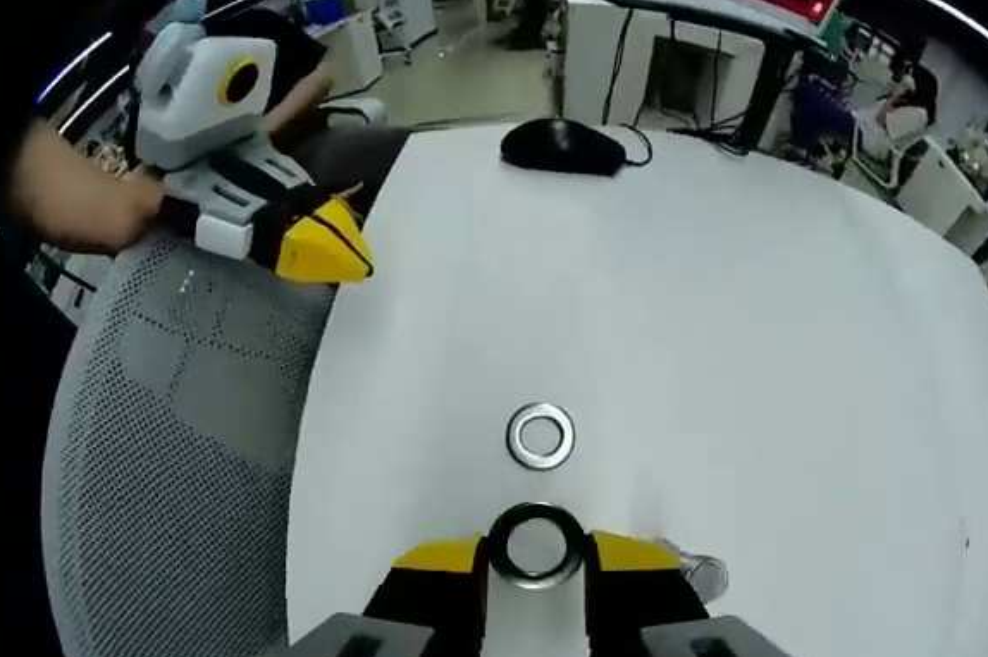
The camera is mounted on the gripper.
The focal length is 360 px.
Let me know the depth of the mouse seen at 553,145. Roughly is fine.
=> 27 centimetres
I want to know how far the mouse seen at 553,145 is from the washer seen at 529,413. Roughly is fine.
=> 24 centimetres
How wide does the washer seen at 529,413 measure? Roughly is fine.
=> 4 centimetres
